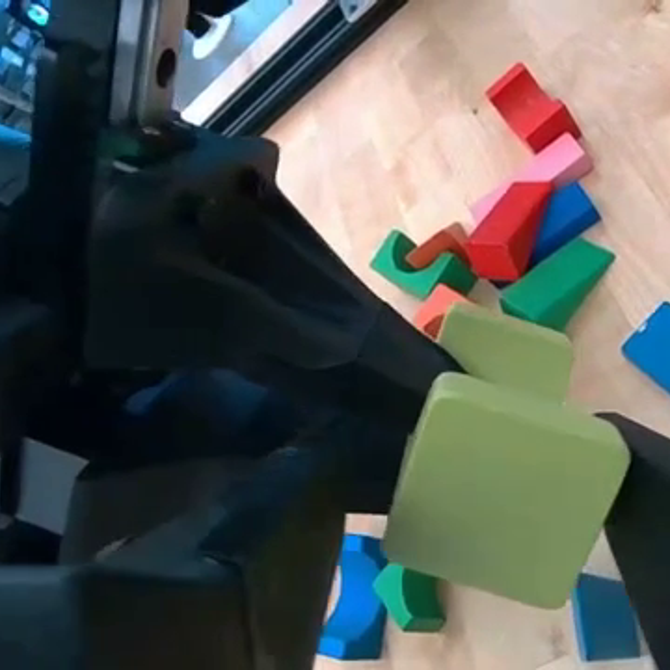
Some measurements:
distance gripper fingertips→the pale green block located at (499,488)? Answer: Close to 23 millimetres.
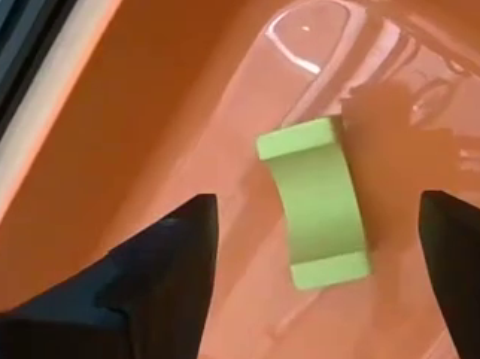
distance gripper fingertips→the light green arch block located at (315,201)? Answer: Close to 77 millimetres.
